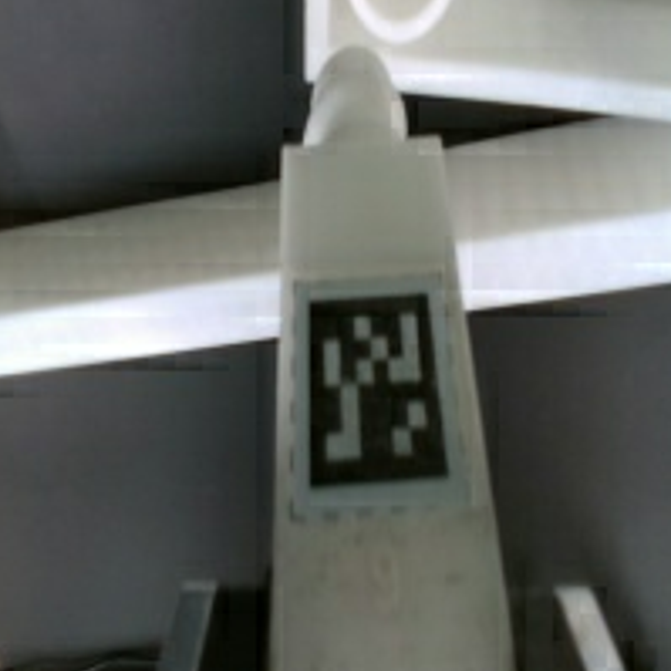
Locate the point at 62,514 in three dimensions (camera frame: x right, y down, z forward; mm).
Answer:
(-173, 64, 340)

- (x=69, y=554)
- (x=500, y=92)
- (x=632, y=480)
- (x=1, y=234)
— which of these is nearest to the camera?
(x=500, y=92)

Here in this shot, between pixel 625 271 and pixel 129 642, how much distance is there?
389 mm

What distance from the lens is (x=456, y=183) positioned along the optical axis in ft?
0.643

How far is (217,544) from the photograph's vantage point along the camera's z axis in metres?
0.349

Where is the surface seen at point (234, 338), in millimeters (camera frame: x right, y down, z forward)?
(-39, 1, 208)

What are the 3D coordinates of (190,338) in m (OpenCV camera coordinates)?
(-0.057, 0.001, 0.209)

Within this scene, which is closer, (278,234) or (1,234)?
(278,234)

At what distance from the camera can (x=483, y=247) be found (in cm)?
18.5

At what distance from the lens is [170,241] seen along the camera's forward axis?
0.211m

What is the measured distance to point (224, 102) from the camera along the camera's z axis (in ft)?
0.657

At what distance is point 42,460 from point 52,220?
0.119m

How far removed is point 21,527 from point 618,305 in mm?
359

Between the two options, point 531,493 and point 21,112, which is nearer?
point 21,112

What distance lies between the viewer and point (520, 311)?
24.1 centimetres

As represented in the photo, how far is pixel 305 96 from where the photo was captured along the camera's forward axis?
0.197 meters

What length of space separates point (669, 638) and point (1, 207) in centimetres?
44.0

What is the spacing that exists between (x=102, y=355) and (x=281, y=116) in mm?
91

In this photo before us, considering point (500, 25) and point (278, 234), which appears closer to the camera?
point (500, 25)

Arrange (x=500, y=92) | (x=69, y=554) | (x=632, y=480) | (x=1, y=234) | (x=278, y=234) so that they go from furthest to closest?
(x=69, y=554) > (x=632, y=480) > (x=1, y=234) > (x=278, y=234) > (x=500, y=92)

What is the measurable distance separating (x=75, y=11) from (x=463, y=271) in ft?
0.477

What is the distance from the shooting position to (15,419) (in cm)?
29.7

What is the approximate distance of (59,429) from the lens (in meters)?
0.299
